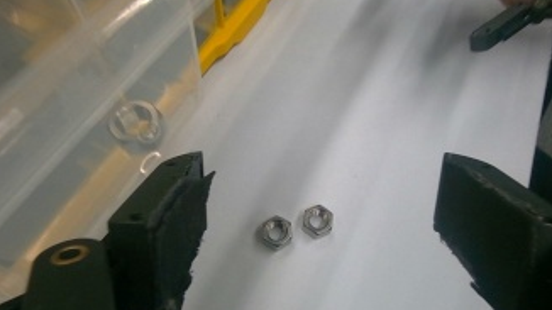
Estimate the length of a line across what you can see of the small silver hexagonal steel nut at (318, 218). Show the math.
True size ≈ 2.3 cm
Endpoints: (318, 205), (318, 238)
Size in the image = 238 − 205 = 33 px
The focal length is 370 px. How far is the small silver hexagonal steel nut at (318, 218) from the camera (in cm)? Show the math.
Depth = focal length × true size ÷ size in the image = 370 × 2.3 ÷ 33 = 25.8 cm
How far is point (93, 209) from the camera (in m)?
0.256
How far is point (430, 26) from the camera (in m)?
0.381
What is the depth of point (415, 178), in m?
0.295
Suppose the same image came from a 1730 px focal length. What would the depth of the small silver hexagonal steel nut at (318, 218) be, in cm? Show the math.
Depth = focal length × true size ÷ size in the image = 1730 × 2.3 ÷ 33 = 120.6 cm
